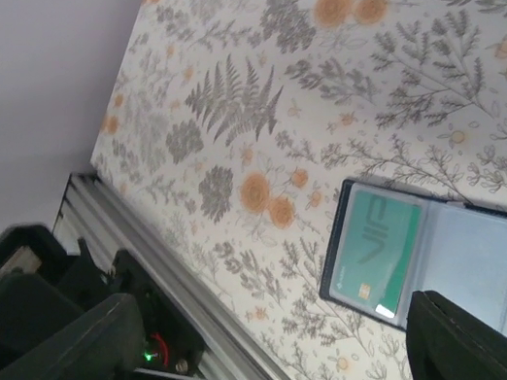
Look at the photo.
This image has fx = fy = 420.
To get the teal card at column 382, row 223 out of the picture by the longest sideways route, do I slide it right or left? left
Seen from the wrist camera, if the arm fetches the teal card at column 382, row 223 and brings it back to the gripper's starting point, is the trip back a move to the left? yes
